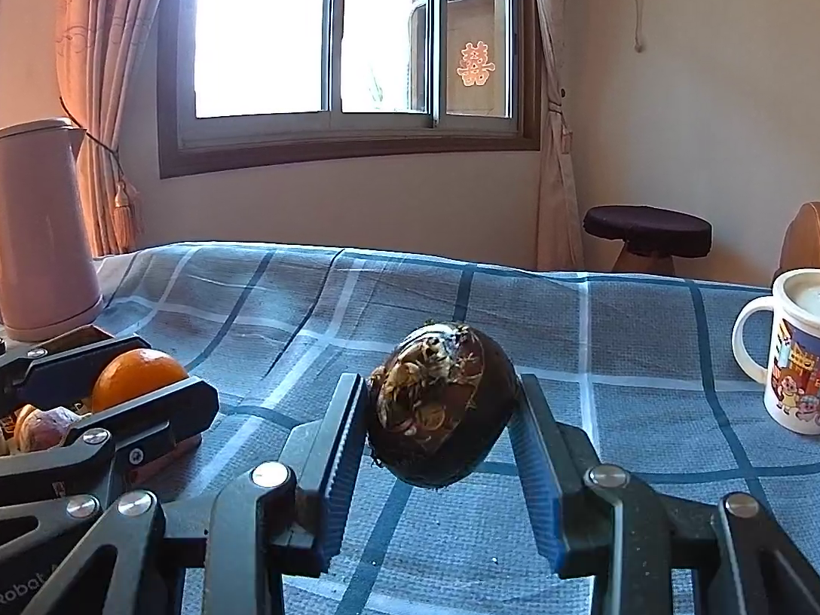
Operator: What's the length of the vector from the dark round fruit at pixel <443, 395> to the pink electric kettle at pixel <41, 276>?
Robot: approx. 49.1 centimetres
Operator: Compared to 2.2 centimetres, is the dark round fruit wider? Write 1 for yes and 0 for no.
Robot: 1
